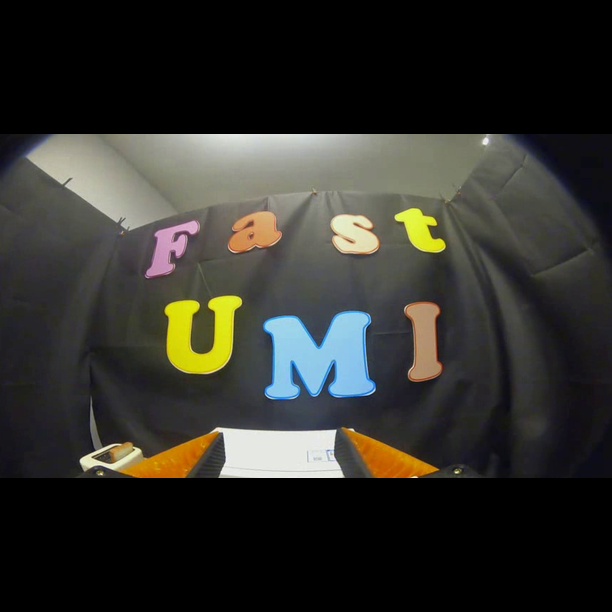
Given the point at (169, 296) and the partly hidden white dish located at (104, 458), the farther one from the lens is the point at (169, 296).
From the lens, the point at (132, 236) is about 0.955 meters away.
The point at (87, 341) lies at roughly 0.660 meters from the camera.
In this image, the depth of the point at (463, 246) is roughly 0.830 meters.
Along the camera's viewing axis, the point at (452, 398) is 0.628 meters out.
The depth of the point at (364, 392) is 0.620 meters.
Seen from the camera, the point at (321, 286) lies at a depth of 0.758 meters.
